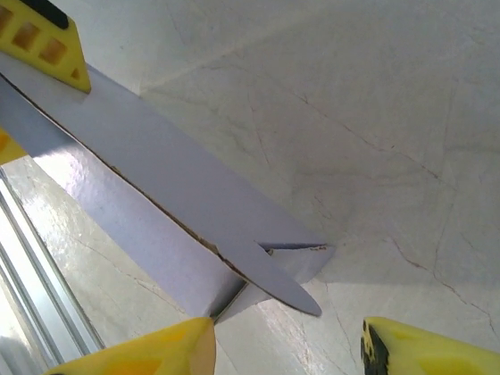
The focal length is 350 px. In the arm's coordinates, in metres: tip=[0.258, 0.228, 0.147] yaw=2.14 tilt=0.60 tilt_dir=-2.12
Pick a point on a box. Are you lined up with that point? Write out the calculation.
Box: pixel (170, 212)
Where the gripper would land if it went straight down: (349, 273)
Offset right in the picture ≈ -0.038 m
Offset up in the picture ≈ 0.034 m
Picture right, in the arm's axes = (cos(yaw), sin(yaw)) = (cos(2.14), sin(2.14)) = (-0.539, 0.842)
Picture up, in the arm's axes = (-sin(yaw), cos(yaw)) = (-0.842, -0.539)
Move = offset right × picture right + offset up × picture up = -0.038 × (-0.539, 0.842) + 0.034 × (-0.842, -0.539) = (-0.008, -0.050) m
New position = tip + move = (0.258, 0.228) + (-0.008, -0.050) = (0.250, 0.178) m
Distance to move = √((-0.008)² + (-0.050)²) = 0.051 m
Lined up (within 0.02 m)? 0.051 ≥ 0.02, so no
